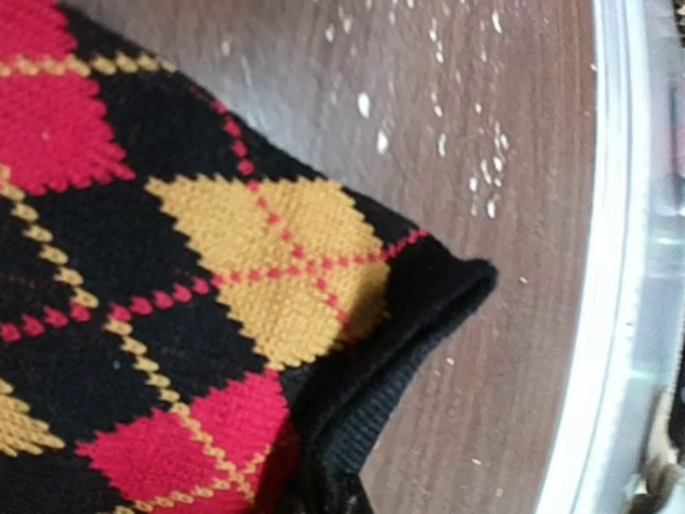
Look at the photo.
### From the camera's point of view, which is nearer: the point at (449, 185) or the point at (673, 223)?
the point at (449, 185)

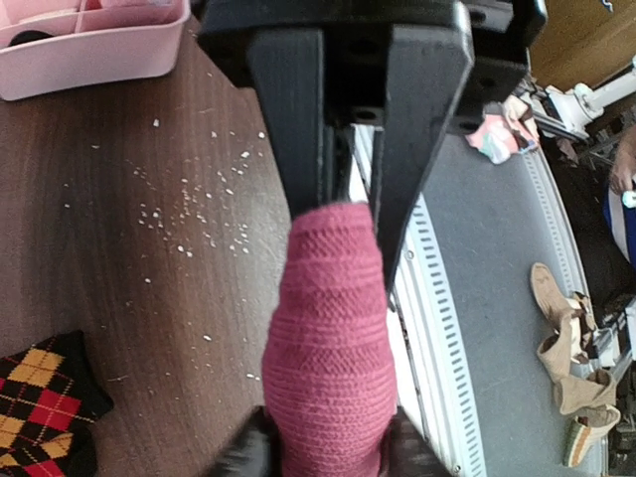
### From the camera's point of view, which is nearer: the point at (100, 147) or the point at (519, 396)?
the point at (100, 147)

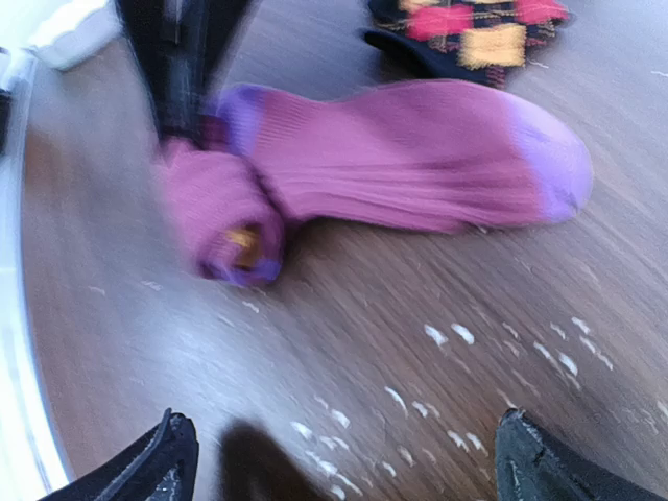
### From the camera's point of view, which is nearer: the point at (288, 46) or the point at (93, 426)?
the point at (93, 426)

